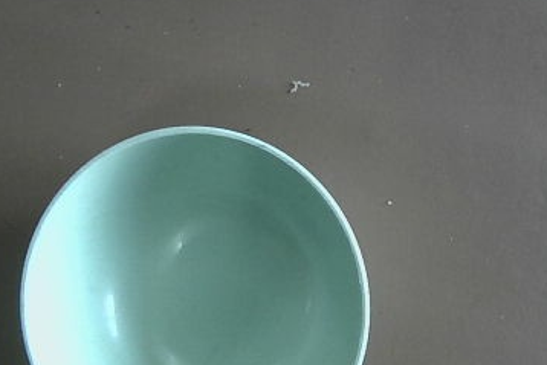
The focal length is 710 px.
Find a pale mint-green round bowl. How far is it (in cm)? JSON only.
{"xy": [196, 306], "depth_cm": 31.1}
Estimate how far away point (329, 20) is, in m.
0.316
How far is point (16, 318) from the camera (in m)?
0.332
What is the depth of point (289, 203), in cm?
28.4
